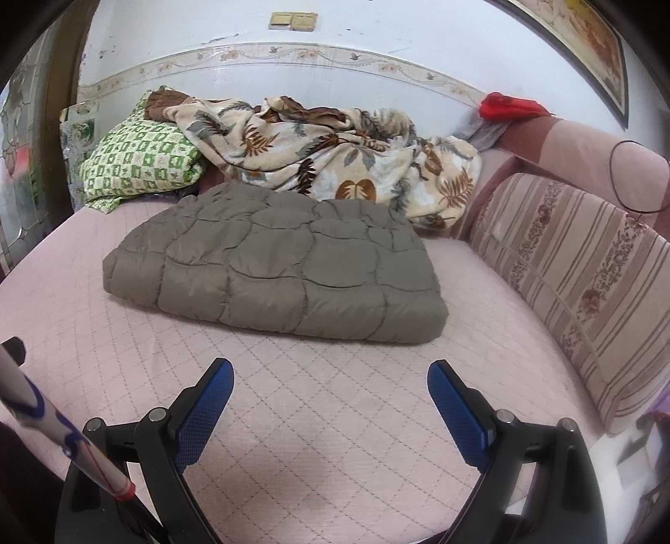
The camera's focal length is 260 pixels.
1. If you measured from the camera, would the pink quilted mattress at <318, 440> or the green checked pillow at <143, 163> be closer?
pink quilted mattress
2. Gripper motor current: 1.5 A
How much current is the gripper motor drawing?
The gripper motor is drawing 1.5 A.
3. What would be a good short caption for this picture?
Robot gripper facing a bed with folded bedding
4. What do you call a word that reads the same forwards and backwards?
A word that reads the same in both directions is called a palindrome.
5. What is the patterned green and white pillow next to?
It is next to the cream blanket with the leaf print.
6. Tell which is farther away: the grey-brown quilted padded garment at <281, 268> or the leaf-print blanket at <335, 163>.
leaf-print blanket
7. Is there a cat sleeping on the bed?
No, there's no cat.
